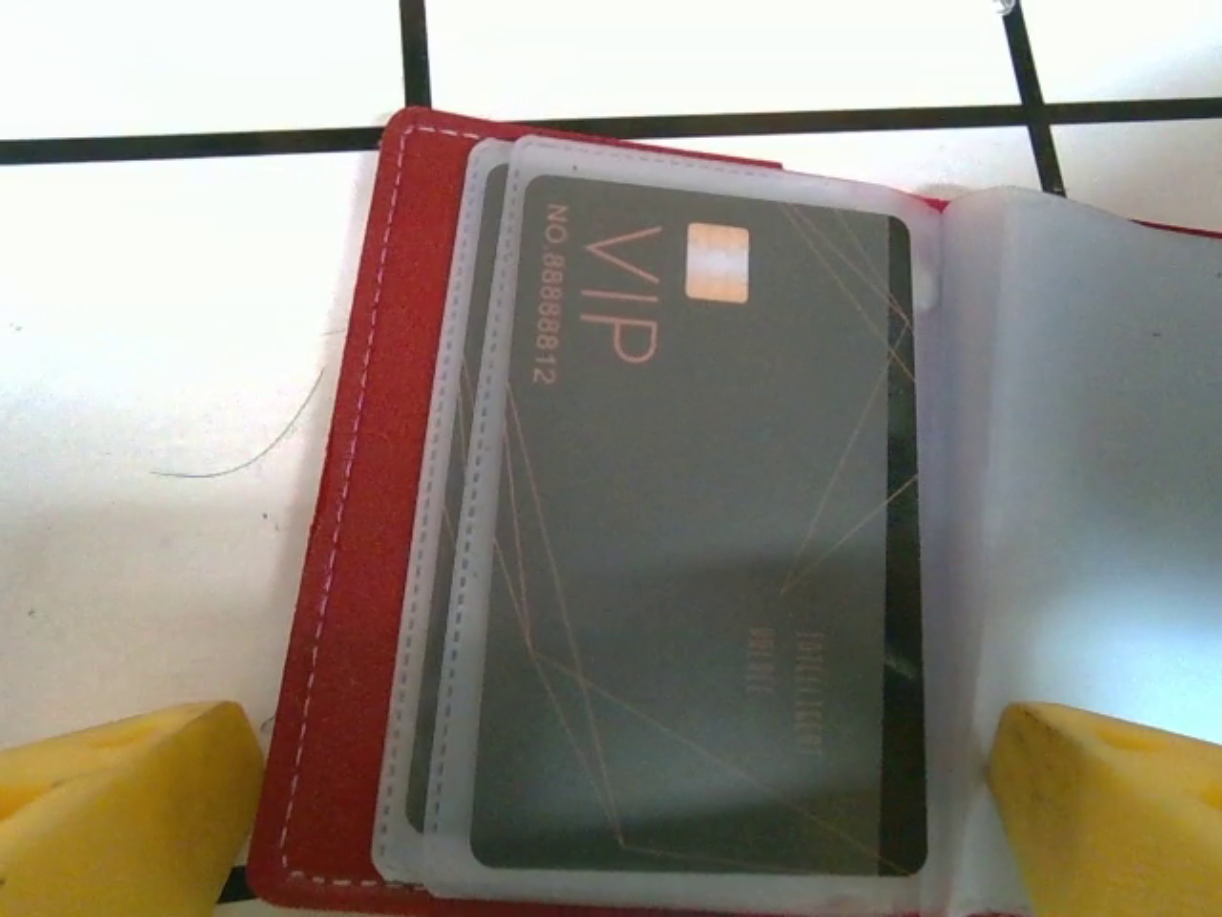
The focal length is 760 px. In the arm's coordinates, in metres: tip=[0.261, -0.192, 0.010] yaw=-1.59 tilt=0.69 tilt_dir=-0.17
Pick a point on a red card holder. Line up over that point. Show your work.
Red card holder: pixel (312, 841)
Going straight down, the gripper lands at: (618, 738)
Offset right in the picture ≈ -0.035 m
Offset up in the picture ≈ -0.011 m
Picture right, in the arm's axes = (cos(yaw), sin(yaw)) = (cos(-1.59), sin(-1.59)) = (-0.019, -1.000)
Picture up, in the arm's axes = (-sin(yaw), cos(yaw)) = (1.000, -0.019)
Move = offset right * picture right + offset up * picture up = -0.035 * (-0.019, -1.000) + (-0.011) * (1.000, -0.019) = (-0.010, 0.035) m
New position = tip + move = (0.261, -0.192) + (-0.010, 0.035) = (0.251, -0.157) m
Distance to move = sqrt((-0.010)^2 + 0.035^2) = 0.036 m
Lined up already (within 0.02 m)? 0.036 >= 0.02, so no
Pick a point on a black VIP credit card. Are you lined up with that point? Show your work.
Black VIP credit card: pixel (701, 702)
Going straight down, the gripper lands at: (618, 738)
Offset right in the picture ≈ 0.009 m
Offset up in the picture ≈ 0.004 m
Picture right, in the arm's axes = (cos(yaw), sin(yaw)) = (cos(-1.59), sin(-1.59)) = (-0.019, -1.000)
Picture up, in the arm's axes = (-sin(yaw), cos(yaw)) = (1.000, -0.019)
Move = offset right * picture right + offset up * picture up = 0.009 * (-0.019, -1.000) + 0.004 * (1.000, -0.019) = (0.004, -0.009) m
New position = tip + move = (0.261, -0.192) + (0.004, -0.009) = (0.265, -0.201) m
Distance to move = sqrt(0.004^2 + (-0.009)^2) = 0.010 m
Lined up (within 0.02 m)? 0.010 < 0.02, so yes
